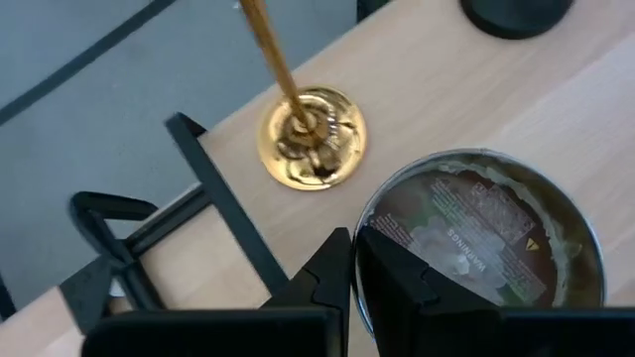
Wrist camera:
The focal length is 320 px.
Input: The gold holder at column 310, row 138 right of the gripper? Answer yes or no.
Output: no
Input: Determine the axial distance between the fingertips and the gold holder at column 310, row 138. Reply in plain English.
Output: Approximately 9 centimetres.
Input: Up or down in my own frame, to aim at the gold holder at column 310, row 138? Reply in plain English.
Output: Needs to go up.
